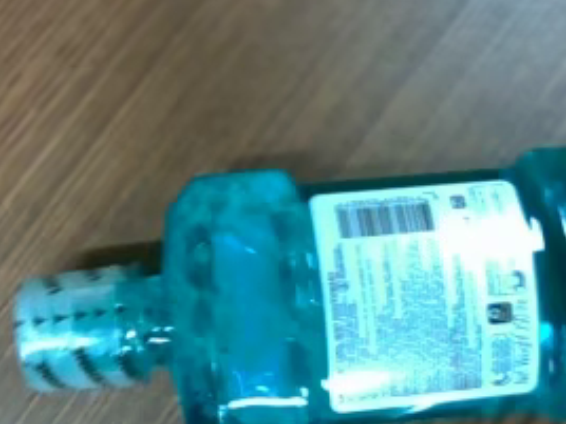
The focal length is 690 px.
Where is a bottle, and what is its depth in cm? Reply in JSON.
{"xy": [387, 300], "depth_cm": 17.1}
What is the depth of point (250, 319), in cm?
16.7
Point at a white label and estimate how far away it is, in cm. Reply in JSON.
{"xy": [429, 247], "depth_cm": 17.2}
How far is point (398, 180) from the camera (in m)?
0.187
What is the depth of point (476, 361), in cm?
17.4
